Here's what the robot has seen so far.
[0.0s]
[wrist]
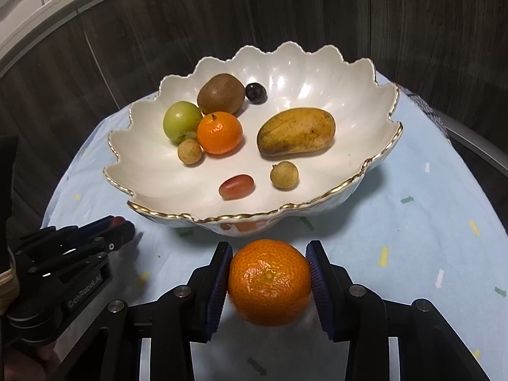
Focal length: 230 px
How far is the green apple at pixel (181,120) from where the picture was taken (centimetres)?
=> 23 cm
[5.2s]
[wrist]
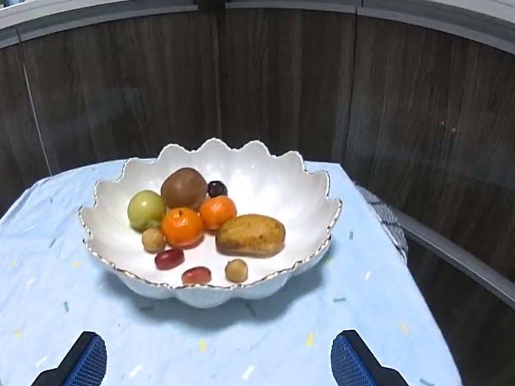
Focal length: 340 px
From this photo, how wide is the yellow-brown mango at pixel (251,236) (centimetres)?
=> 5 cm
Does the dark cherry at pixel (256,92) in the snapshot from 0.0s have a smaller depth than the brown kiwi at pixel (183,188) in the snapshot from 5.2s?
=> yes
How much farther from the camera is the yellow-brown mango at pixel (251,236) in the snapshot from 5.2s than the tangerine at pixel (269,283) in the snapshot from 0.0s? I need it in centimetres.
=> 26 cm
